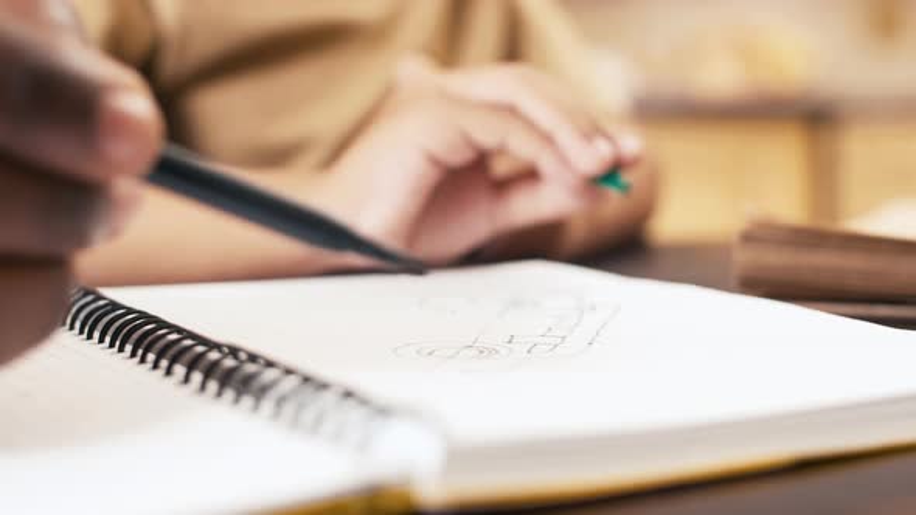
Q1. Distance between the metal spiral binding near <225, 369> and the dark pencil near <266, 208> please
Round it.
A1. approx 5 centimeters

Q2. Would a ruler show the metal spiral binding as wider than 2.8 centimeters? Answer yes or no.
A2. no

